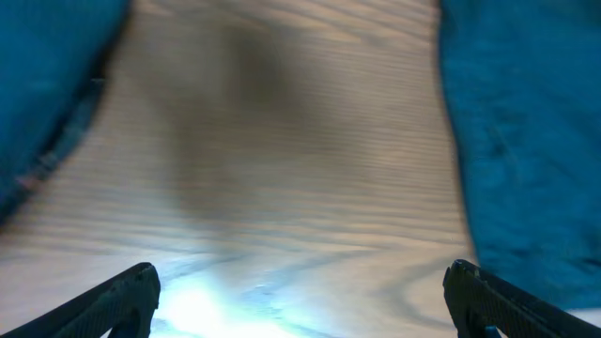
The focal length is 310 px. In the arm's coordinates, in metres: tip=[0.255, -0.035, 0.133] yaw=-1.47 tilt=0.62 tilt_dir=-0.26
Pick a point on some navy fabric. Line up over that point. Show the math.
Navy fabric: pixel (520, 46)
Going straight down, the gripper lands at: (253, 235)
Error right in the image ≈ 0.273 m
Error up in the image ≈ 0.193 m
Image right, in the arm's axes = (cos(yaw), sin(yaw)) = (cos(-1.47), sin(-1.47)) = (0.101, -0.995)
Image up, in the arm's axes = (-sin(yaw), cos(yaw)) = (0.995, 0.101)
Move = error right · image right + error up · image up = 0.273 · (0.101, -0.995) + 0.193 · (0.995, 0.101) = (0.220, -0.252) m
Target = tip + move = (0.255, -0.035) + (0.220, -0.252) = (0.475, -0.287) m
Length of the move = √(0.220² + (-0.252)²) = 0.335 m
Lined up already (within 0.02 m)? 0.335 ≥ 0.02, so no
